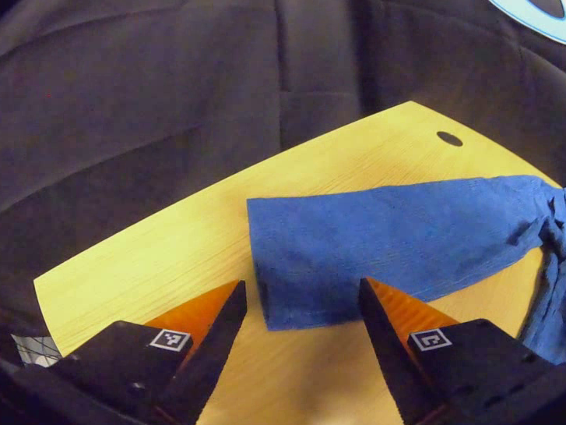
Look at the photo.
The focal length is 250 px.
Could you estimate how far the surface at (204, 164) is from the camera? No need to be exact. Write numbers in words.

fifty-nine centimetres

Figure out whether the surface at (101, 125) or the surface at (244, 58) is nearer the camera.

the surface at (101, 125)

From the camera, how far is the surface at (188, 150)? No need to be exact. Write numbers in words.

fifty-four centimetres

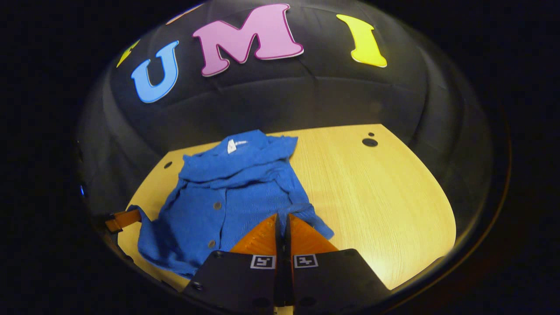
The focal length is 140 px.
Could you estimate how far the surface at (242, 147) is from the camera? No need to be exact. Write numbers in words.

fifty-one centimetres

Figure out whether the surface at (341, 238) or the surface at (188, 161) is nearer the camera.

the surface at (341, 238)

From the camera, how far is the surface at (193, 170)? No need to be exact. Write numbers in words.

thirty-seven centimetres

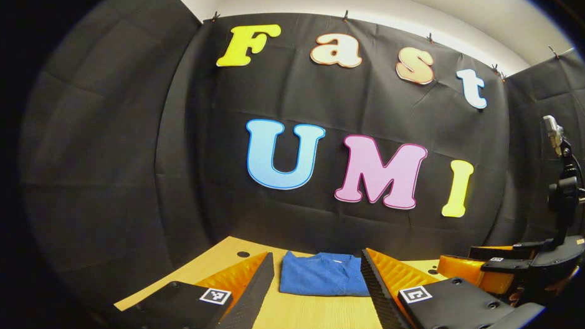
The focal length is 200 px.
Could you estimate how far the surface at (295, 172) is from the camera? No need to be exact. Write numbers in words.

eighty-one centimetres

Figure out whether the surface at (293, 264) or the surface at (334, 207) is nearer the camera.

the surface at (293, 264)

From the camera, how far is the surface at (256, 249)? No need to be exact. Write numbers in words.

eighty-two centimetres

